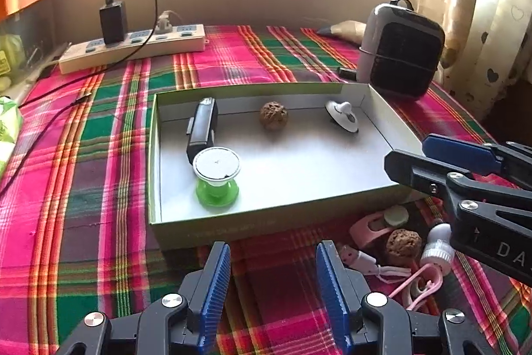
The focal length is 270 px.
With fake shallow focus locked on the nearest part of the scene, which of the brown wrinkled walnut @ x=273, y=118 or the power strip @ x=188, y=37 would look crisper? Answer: The brown wrinkled walnut
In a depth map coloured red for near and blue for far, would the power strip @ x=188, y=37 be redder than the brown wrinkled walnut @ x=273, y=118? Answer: No
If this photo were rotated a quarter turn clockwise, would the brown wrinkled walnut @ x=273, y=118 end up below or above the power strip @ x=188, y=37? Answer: Below
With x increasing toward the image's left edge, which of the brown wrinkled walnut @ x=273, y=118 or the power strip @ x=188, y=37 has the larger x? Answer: The power strip
